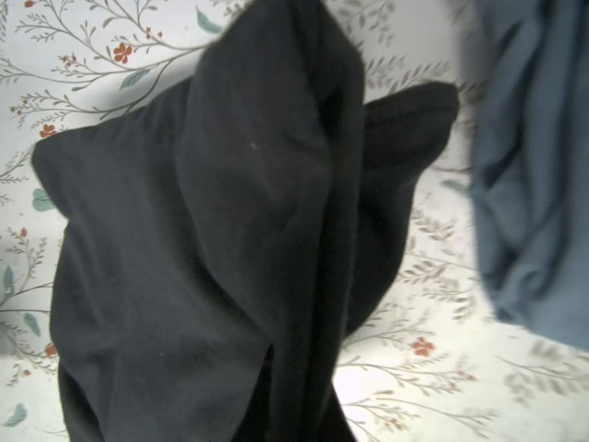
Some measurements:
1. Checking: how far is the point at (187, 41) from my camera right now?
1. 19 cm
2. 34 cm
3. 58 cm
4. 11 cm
1
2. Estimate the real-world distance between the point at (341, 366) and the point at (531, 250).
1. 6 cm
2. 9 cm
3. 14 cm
3
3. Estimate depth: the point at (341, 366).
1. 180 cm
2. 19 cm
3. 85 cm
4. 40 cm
2
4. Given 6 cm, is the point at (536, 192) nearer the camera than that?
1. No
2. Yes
1
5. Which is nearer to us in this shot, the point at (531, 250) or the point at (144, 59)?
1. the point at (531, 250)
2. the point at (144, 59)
1
